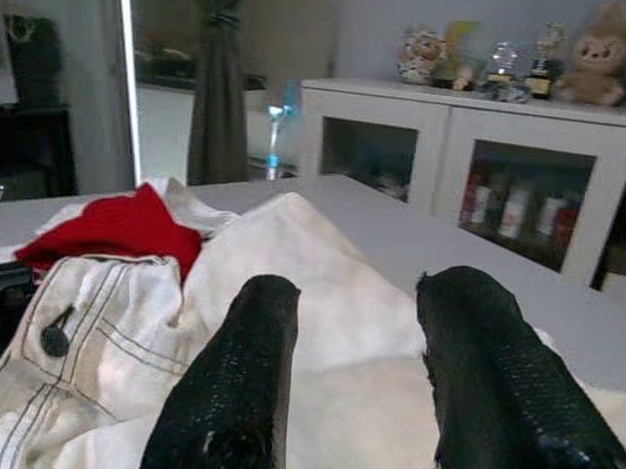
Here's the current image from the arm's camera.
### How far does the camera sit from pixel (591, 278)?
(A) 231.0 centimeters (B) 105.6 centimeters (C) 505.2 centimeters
(B) 105.6 centimeters

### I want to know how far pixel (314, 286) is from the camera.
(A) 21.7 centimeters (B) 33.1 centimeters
(B) 33.1 centimeters

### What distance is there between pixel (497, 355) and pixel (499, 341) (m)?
0.003 meters

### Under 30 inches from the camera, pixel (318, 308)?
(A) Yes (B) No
(A) Yes

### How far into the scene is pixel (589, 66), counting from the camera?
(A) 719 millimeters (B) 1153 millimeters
(B) 1153 millimeters

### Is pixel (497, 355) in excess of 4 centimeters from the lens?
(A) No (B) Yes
(B) Yes

